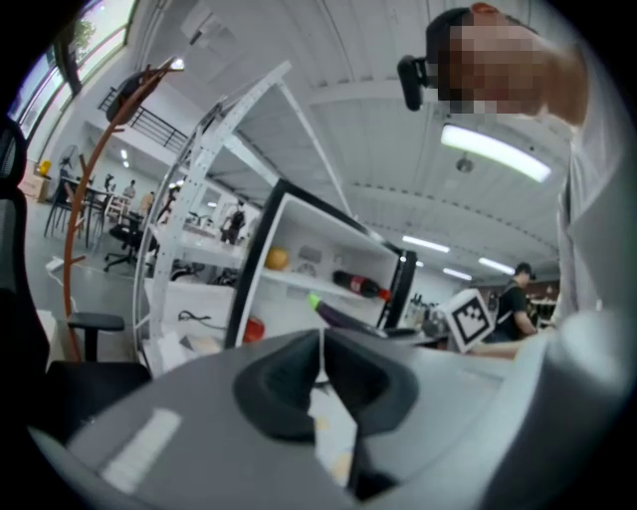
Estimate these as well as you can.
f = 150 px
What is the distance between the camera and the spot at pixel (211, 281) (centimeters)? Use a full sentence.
The estimated depth of the spot at pixel (211, 281) from the camera is 122.6 cm.
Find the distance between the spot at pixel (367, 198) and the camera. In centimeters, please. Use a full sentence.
From the viewpoint of this photo, the spot at pixel (367, 198) is 312.1 cm away.
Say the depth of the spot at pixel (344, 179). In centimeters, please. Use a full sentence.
The spot at pixel (344, 179) has a depth from the camera of 281.5 cm.
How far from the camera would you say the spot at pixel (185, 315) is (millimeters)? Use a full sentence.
Relative to the camera, the spot at pixel (185, 315) sits at a depth of 486 mm.
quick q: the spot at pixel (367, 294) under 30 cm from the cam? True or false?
False.
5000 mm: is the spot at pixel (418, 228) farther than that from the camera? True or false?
False.
